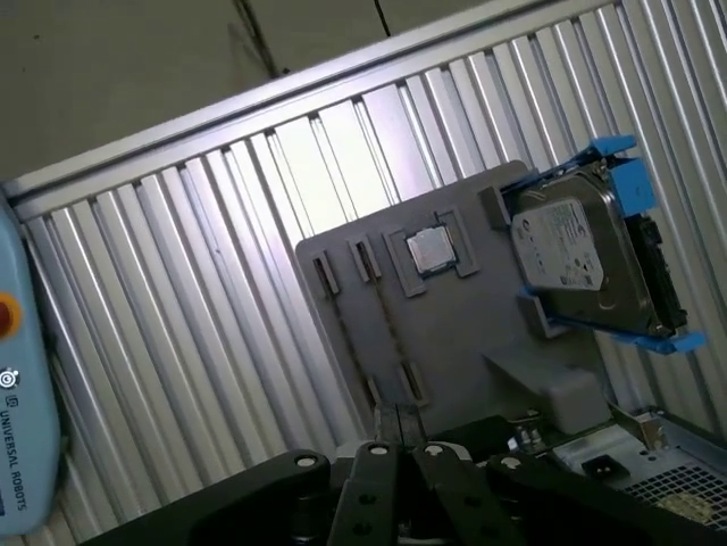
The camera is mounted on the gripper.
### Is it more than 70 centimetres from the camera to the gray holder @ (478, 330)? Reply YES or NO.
NO

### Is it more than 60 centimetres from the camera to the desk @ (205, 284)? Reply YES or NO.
NO

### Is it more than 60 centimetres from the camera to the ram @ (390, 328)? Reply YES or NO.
NO

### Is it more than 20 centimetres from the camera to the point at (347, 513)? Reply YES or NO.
NO

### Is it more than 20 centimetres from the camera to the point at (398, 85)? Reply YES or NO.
YES

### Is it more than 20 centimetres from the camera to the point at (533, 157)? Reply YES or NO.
YES

